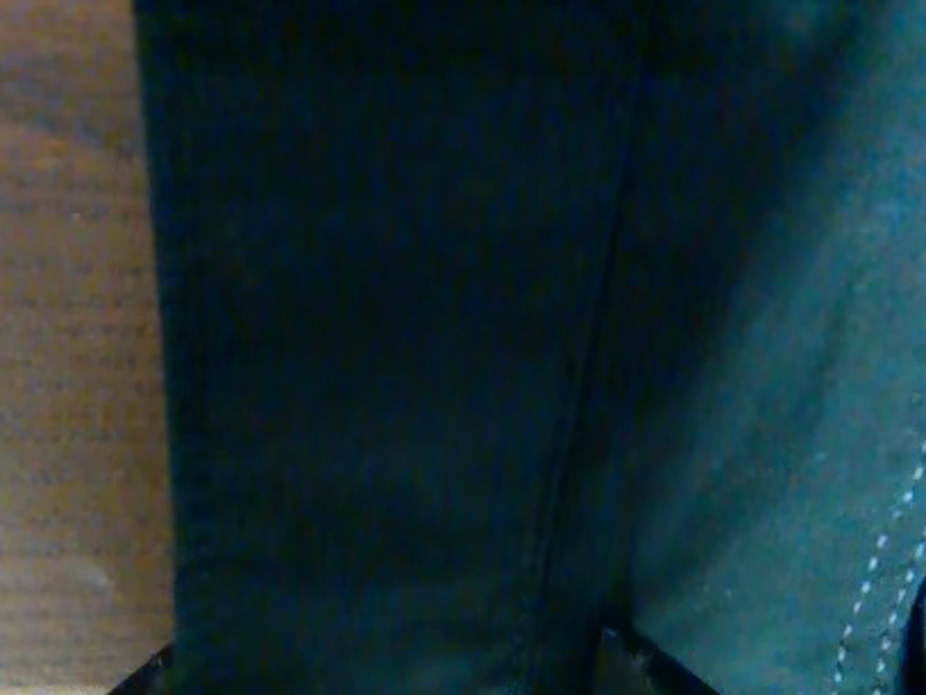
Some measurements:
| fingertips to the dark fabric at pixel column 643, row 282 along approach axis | 0.7 in |
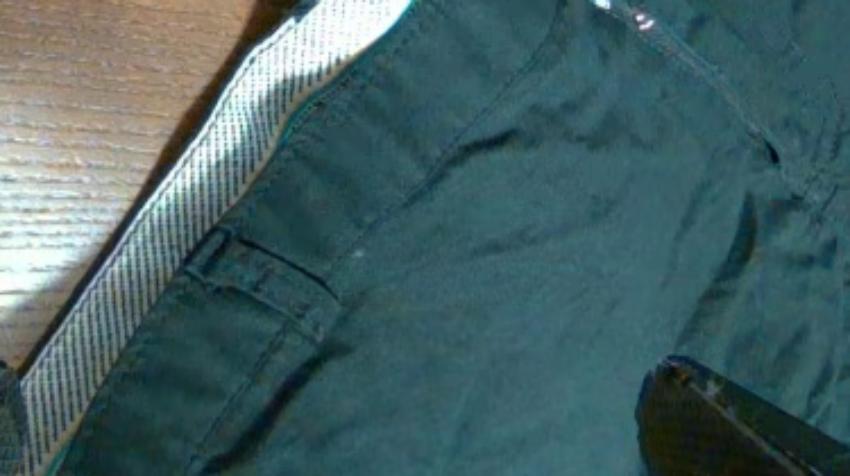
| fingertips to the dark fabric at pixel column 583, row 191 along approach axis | 5.0 in |
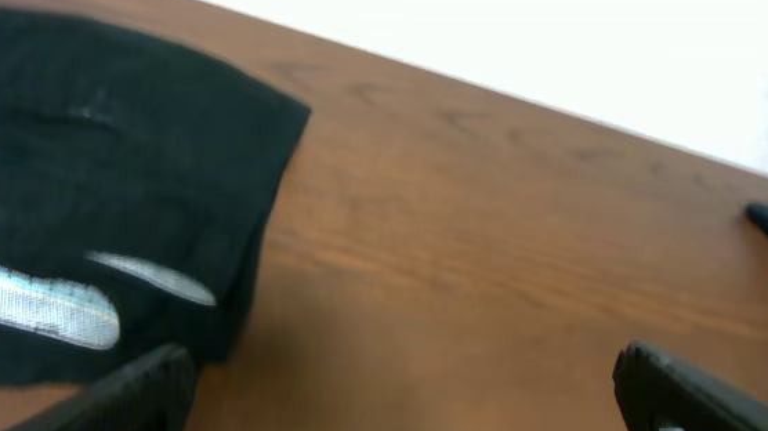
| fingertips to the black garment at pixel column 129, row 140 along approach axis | 7.8 in |
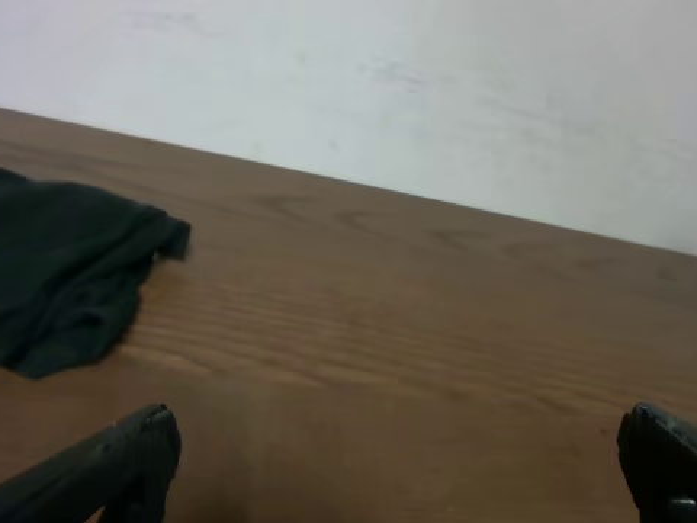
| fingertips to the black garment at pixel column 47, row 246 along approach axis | 8.5 in |
